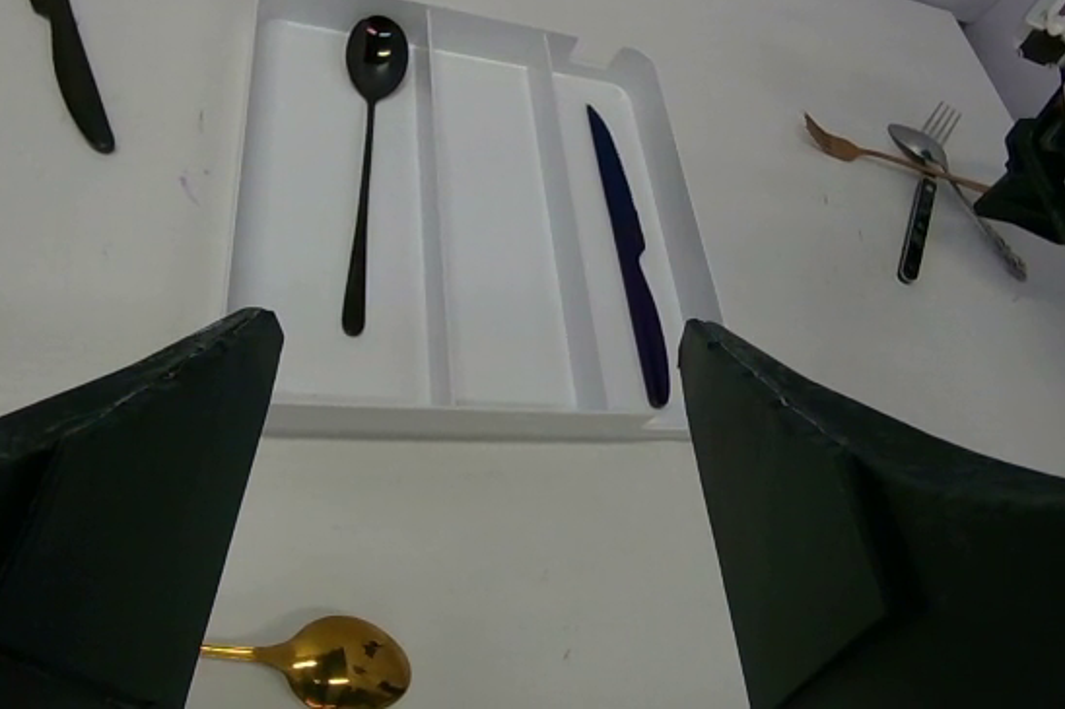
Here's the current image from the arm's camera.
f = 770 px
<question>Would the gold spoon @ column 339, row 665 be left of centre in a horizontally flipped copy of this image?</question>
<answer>No.</answer>
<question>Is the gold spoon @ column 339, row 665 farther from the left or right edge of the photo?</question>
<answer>Right.</answer>
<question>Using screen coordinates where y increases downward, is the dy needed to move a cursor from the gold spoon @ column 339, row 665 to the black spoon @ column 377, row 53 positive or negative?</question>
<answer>Negative.</answer>
